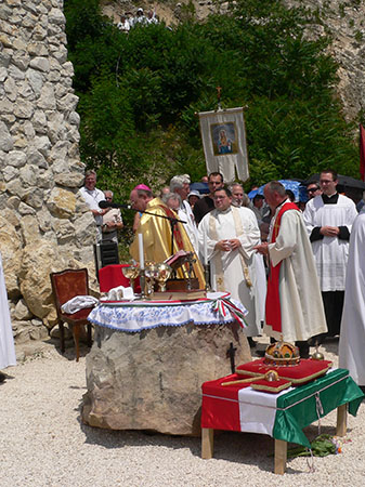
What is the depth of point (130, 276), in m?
4.98
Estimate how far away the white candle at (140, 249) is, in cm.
483.6
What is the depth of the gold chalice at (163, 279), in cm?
485.5
